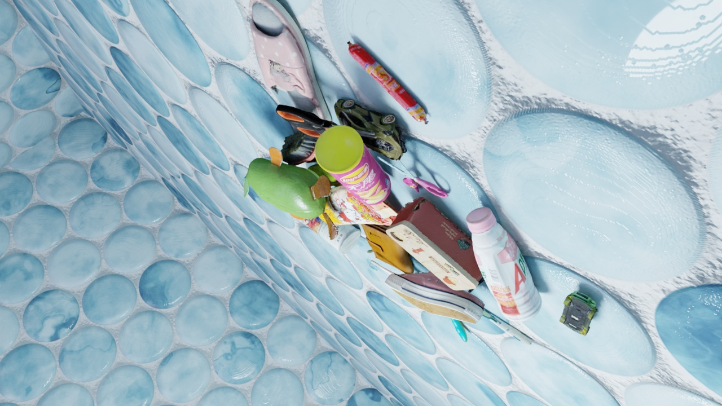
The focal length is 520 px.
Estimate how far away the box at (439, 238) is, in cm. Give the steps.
Edge pixels: (400, 210), (481, 279)
True size parallel to the image plane ≈ 18.2 cm
Apparent size = √((481 - 400)² + (279 - 210)²) = 106 px
Distance = focal length · true size / apparent size = 520 · 18.2 / 106 = 89.3 cm
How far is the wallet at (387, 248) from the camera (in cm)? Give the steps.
Edge pixels: (364, 224), (409, 273)
True size parallel to the image plane ≈ 14.6 cm
Apparent size = √((409 - 364)² + (273 - 224)²) = 67 px
Distance = focal length · true size / apparent size = 520 · 14.6 / 67 = 113.3 cm
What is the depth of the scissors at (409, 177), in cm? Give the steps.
Edge pixels: (373, 154), (448, 195)
True size parallel to the image plane ≈ 13.4 cm
Apparent size = √((448 - 373)² + (195 - 154)²) = 85 px
Distance = focal length · true size / apparent size = 520 · 13.4 / 85 = 82.0 cm
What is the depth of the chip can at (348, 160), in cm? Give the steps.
Edge pixels: (325, 130), (377, 204)
True size parallel to the image plane ≈ 14.3 cm
Apparent size = √((377 - 325)² + (204 - 130)²) = 90 px
Distance = focal length · true size / apparent size = 520 · 14.3 / 90 = 82.6 cm
